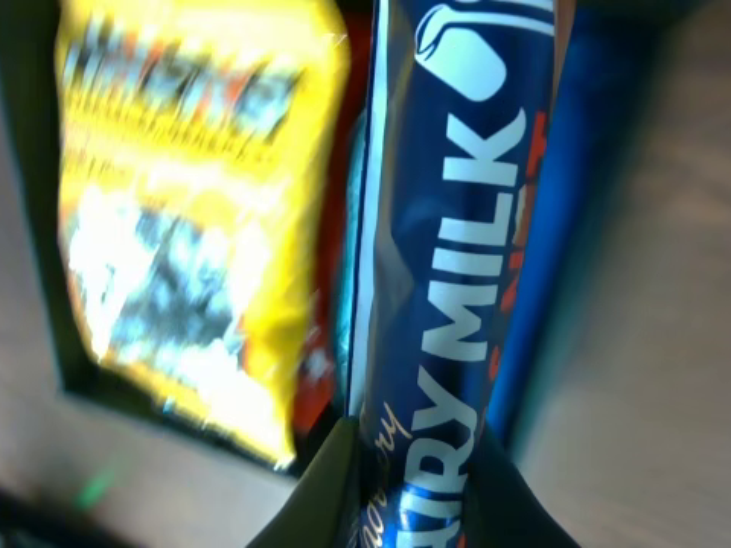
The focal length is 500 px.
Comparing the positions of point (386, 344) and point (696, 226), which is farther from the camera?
point (696, 226)

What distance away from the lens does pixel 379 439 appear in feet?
0.237

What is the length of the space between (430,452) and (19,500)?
0.540m

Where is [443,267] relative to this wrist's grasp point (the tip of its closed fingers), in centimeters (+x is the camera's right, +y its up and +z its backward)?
(0.3, 3.5, 3.4)

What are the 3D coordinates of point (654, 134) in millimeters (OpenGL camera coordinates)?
(106, 51, -173)

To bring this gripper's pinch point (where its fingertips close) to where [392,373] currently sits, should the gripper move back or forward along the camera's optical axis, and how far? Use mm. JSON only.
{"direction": "back", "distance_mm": 26}

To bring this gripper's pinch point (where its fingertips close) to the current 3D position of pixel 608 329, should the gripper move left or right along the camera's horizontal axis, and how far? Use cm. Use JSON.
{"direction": "right", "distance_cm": 10.0}

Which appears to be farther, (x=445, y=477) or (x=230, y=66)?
(x=230, y=66)

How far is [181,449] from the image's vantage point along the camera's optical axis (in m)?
0.352

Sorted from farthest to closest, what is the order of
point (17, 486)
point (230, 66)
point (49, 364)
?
point (17, 486) > point (49, 364) > point (230, 66)

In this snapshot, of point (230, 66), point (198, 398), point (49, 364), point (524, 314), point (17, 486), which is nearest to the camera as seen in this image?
point (230, 66)

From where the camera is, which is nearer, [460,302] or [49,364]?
[460,302]

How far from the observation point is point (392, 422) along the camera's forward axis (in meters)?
0.070

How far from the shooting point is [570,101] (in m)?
0.179

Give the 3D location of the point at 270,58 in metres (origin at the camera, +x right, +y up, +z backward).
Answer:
(-0.028, 0.065, -0.150)

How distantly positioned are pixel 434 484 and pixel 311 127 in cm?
11.4

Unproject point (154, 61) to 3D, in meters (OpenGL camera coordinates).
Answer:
(-0.067, 0.068, -0.163)

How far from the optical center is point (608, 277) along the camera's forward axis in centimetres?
20.0

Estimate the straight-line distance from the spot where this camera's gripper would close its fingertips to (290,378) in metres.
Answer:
0.094

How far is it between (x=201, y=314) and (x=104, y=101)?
0.079 metres

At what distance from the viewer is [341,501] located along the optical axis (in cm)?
6.3

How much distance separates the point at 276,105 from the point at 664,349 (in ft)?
0.606

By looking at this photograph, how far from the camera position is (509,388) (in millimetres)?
240

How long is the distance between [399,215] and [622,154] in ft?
0.503

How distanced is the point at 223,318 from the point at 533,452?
17.3 centimetres

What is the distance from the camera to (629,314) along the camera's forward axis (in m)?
0.203

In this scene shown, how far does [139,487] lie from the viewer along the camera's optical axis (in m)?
0.391
